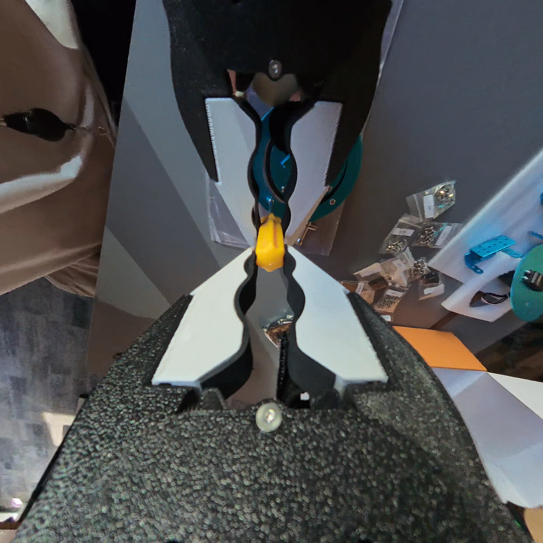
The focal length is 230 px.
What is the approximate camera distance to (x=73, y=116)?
274 millimetres

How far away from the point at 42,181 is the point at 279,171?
0.899 feet

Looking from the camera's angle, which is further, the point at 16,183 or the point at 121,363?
the point at 16,183

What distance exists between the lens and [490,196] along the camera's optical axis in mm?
301

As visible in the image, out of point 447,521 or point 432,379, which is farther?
point 432,379

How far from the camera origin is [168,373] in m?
0.065

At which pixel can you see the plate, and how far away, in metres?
[344,182], 0.251 metres

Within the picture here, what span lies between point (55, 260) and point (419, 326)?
63.7cm

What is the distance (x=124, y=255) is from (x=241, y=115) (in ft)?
0.946

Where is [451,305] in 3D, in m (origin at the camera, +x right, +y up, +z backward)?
(0.308, -0.058, -0.390)

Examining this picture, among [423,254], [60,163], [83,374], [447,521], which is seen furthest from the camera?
[83,374]

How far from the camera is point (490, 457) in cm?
57.2

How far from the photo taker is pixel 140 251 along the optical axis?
1.047ft

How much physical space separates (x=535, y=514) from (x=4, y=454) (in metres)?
4.326

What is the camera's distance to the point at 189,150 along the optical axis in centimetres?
25.1

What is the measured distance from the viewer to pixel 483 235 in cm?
33.0

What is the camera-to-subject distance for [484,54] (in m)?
0.219

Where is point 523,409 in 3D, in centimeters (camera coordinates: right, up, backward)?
(49.8, -27.4, -45.1)
